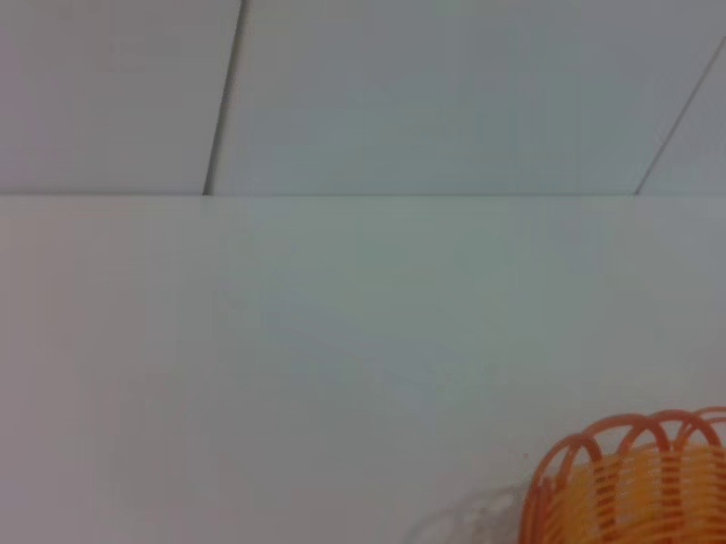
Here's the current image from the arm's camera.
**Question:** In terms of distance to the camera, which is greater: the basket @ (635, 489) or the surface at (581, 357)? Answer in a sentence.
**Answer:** Between the basket @ (635, 489) and the surface at (581, 357), the one lying at greater depth is the surface at (581, 357).

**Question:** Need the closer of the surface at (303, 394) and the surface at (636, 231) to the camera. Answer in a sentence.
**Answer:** Of the surface at (303, 394) and the surface at (636, 231), the shallower in depth is the surface at (303, 394).

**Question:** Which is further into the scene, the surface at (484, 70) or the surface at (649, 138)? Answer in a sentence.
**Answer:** Between the surface at (484, 70) and the surface at (649, 138), the object deeper in the scene is the surface at (649, 138).

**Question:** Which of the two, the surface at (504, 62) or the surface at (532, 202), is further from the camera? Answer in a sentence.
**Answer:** From the camera's viewpoint, the farther of the surface at (504, 62) and the surface at (532, 202) is the surface at (532, 202).

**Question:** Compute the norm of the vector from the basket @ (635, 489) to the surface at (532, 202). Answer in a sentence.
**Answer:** The estimated distance from the surface at (532, 202) to the basket @ (635, 489) is 31.6 cm.

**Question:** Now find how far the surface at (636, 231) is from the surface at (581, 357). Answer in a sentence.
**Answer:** The real-world distance between the surface at (581, 357) and the surface at (636, 231) is approximately 21.7 cm.

